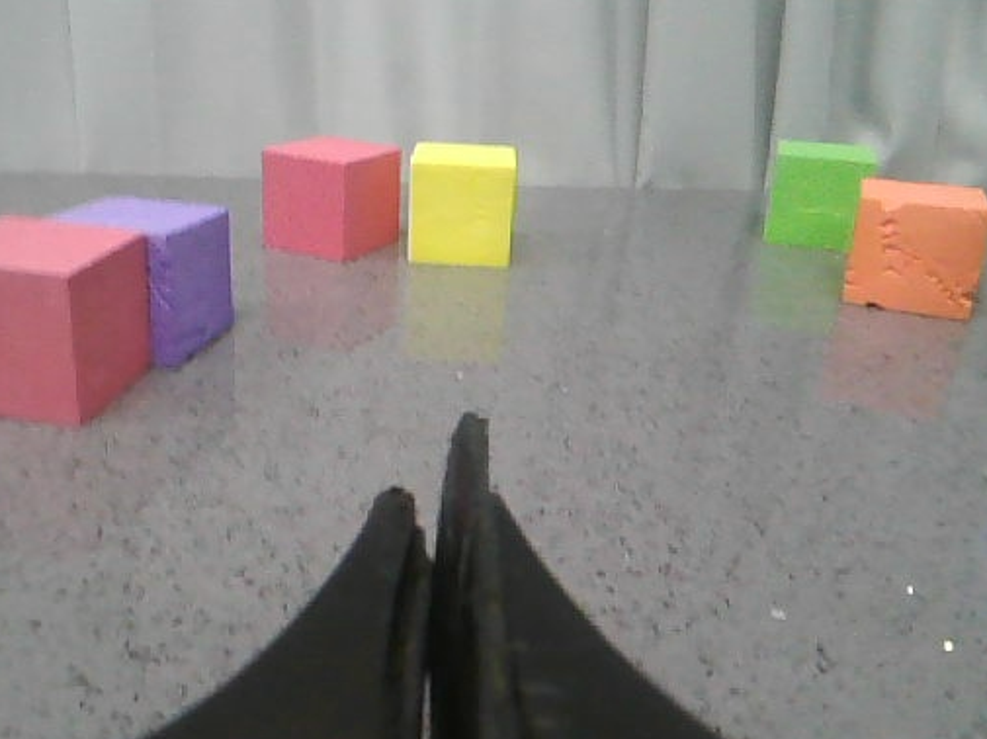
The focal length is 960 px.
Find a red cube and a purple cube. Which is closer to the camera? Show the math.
Red cube: at (30, 317), depth ~ 33.8 cm
Purple cube: at (165, 274), depth ~ 39.1 cm
Compare the depths: 33.8 < 39.1
Closer: red cube
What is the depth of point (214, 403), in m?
0.377
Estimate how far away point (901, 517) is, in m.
0.319
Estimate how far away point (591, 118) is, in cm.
77.1
